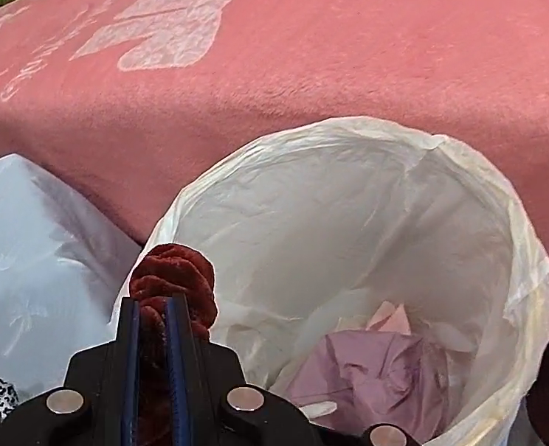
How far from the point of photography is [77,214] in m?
0.453

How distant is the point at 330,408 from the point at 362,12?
32.8 cm

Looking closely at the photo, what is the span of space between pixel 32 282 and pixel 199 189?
0.152 m

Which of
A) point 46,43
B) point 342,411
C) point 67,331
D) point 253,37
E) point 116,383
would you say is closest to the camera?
point 116,383

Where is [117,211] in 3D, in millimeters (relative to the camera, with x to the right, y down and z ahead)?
(-192, -14, 538)

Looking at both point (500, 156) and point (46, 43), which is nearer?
point (500, 156)

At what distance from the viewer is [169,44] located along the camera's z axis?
0.423 m

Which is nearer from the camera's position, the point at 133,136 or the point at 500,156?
the point at 500,156

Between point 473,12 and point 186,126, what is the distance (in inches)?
10.70

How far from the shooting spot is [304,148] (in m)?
0.326

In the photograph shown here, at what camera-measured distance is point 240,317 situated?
37.6cm

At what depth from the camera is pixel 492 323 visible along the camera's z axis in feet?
0.832

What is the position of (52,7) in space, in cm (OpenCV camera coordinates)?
(-40.6, -42.0, 72.8)

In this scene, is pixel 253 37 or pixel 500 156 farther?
pixel 253 37

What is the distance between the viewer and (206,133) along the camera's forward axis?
1.257 feet

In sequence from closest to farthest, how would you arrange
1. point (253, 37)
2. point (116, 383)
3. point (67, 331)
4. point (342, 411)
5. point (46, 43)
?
1. point (116, 383)
2. point (67, 331)
3. point (342, 411)
4. point (253, 37)
5. point (46, 43)

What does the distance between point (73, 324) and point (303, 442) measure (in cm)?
25.5

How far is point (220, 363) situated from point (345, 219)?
0.286 m

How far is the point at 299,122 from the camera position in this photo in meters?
0.341

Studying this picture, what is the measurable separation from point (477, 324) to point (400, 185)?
0.385 feet

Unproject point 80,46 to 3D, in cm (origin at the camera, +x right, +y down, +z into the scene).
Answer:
(-23.8, -22.7, 51.0)

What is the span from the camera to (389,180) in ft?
1.067

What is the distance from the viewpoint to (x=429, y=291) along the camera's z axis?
0.376m
